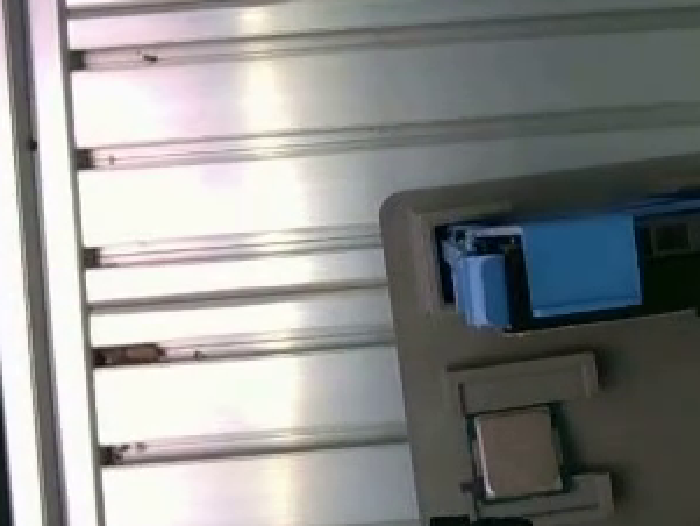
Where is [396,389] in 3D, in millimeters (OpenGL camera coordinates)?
(19, -51, -376)

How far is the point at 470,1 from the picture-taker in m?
0.367

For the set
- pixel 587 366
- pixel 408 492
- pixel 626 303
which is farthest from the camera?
pixel 408 492

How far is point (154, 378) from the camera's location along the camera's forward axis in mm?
382

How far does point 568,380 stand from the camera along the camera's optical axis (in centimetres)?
35.7

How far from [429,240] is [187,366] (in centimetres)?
11.7

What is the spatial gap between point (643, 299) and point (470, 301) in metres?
0.041

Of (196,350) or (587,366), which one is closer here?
(587,366)

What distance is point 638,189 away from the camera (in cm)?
36.3

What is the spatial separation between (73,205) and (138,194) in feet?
0.087

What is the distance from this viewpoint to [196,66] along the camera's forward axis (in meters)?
0.374

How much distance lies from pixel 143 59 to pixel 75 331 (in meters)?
0.113

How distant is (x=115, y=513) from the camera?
385 mm

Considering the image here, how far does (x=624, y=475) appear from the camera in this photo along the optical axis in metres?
0.366

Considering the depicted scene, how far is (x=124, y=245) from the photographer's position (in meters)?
0.380

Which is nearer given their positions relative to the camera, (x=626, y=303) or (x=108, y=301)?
(x=626, y=303)

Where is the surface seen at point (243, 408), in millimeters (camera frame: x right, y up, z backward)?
(-42, -58, -381)

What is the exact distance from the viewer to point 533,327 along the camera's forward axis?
0.215 meters

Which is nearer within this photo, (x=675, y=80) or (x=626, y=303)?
(x=626, y=303)

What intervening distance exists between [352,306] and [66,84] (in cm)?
14.6

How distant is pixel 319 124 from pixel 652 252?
18.7 centimetres

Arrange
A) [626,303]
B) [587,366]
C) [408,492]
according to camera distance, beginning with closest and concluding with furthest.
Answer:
[626,303], [587,366], [408,492]

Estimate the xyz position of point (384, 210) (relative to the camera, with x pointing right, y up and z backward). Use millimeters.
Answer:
(14, 21, -366)
